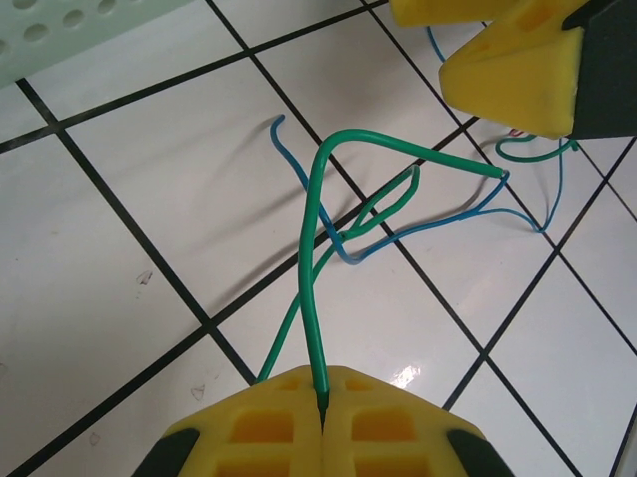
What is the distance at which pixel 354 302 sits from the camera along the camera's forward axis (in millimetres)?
184

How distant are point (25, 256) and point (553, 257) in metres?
0.277

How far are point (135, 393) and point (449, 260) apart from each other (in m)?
0.162

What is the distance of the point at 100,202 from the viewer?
154 millimetres

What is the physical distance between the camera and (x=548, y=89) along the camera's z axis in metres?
0.106

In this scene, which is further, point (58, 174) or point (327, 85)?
point (327, 85)

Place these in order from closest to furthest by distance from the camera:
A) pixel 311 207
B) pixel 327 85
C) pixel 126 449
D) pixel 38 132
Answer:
pixel 311 207 → pixel 126 449 → pixel 38 132 → pixel 327 85

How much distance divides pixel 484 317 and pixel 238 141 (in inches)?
6.18

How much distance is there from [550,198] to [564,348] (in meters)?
0.101

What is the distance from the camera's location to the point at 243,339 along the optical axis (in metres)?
0.159

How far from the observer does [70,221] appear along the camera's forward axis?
0.483 ft

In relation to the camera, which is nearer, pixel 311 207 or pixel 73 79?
pixel 311 207

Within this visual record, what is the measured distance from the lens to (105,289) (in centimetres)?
14.5

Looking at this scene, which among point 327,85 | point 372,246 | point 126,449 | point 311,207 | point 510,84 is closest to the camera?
point 311,207

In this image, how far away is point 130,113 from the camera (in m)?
0.170

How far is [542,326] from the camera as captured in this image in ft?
0.746

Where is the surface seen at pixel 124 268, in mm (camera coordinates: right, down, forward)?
(-74, 11, 150)

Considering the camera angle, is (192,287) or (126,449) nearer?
(126,449)

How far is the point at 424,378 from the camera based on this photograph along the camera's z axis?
0.186 metres

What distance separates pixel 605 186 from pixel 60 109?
355 millimetres

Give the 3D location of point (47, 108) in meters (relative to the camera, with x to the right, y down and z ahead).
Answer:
(-0.108, -0.052, 0.157)

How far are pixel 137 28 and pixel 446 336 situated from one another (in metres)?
0.210

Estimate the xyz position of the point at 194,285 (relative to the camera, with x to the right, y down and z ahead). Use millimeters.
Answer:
(-50, 19, 158)
